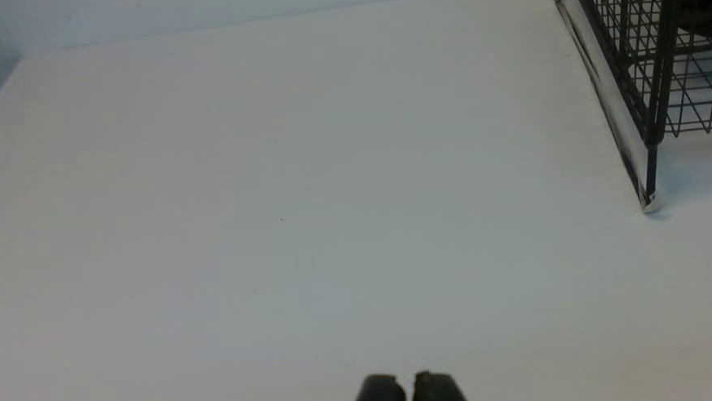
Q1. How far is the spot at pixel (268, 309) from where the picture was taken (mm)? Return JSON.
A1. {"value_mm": 354}

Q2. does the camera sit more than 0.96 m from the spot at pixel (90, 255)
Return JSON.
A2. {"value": false}

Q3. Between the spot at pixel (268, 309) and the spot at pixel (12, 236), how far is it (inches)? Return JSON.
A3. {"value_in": 7.1}

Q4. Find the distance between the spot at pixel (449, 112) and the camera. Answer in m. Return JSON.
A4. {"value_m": 0.458}

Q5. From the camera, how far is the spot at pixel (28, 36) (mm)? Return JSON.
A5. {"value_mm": 621}

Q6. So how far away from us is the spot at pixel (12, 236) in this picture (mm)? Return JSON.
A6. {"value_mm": 439}

